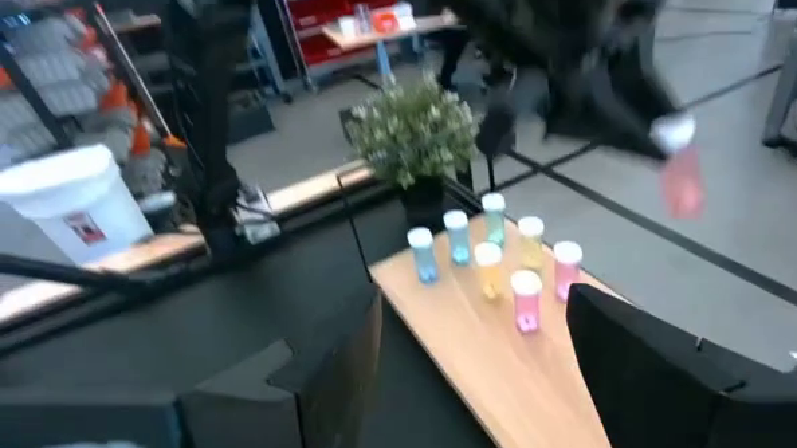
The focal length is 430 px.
[request] If a reach ended at the blue bottle near x=419, y=236 instead of the pink bottle near x=568, y=250, which way must the arm go to fix it, left or right?
[reply] Right.
[request] If a cloth were dragged sideways across the view toward the right, which would be the final one it met, the blue bottle near x=419, y=236 or the pink bottle near x=568, y=250?
[reply] The pink bottle.
[request] With the picture turned half a revolution, where would the gripper lie relative to the white cap near x=487, y=250, right or left?
[reply] Right.
